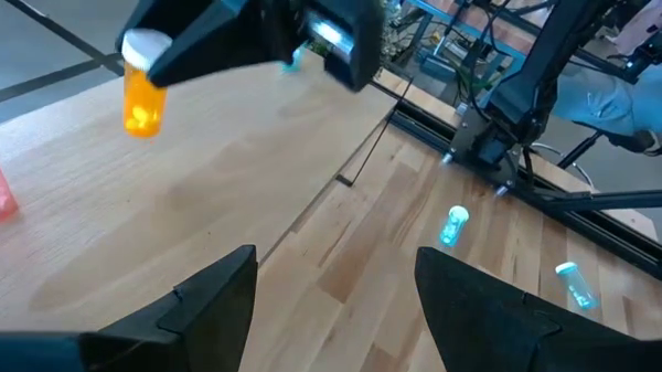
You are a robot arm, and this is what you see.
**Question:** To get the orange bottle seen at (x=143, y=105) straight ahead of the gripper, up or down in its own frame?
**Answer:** Up

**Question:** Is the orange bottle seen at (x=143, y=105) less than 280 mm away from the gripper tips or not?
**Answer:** Yes

